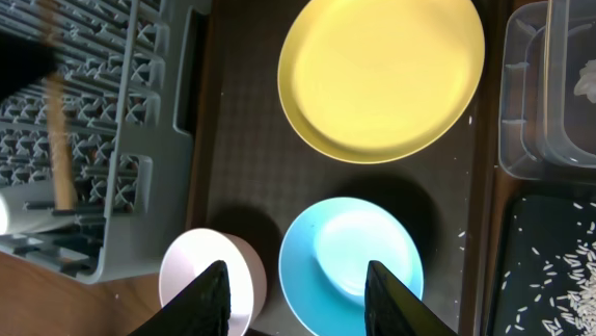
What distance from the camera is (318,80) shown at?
34.2cm

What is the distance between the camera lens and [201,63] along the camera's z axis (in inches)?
16.02

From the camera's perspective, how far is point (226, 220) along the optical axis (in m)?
0.38

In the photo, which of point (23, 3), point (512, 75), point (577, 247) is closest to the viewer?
point (577, 247)

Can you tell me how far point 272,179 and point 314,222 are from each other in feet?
0.24

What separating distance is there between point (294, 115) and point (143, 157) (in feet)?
0.55

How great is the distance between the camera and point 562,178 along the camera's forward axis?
0.827 ft

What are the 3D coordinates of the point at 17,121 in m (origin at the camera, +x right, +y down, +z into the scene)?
(-0.470, -0.078, 0.550)

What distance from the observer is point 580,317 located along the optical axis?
24.2 cm

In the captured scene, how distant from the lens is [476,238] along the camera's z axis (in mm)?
274

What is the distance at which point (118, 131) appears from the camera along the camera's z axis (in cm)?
32.7

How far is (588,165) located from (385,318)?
160mm

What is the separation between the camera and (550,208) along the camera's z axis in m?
0.25

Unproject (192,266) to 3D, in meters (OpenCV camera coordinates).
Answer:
(-0.115, 0.108, 0.366)

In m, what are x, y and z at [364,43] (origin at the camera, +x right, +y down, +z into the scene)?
(0.065, -0.120, 0.325)

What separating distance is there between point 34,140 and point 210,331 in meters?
0.61

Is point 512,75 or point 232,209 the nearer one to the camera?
point 512,75

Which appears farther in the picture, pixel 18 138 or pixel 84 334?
pixel 18 138

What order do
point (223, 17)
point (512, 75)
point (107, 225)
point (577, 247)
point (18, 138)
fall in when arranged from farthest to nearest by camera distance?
point (18, 138), point (223, 17), point (107, 225), point (512, 75), point (577, 247)

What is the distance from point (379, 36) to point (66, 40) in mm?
395

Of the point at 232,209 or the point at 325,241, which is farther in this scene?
the point at 232,209

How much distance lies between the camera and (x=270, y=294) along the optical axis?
1.141 feet

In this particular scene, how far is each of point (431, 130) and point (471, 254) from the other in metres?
0.11
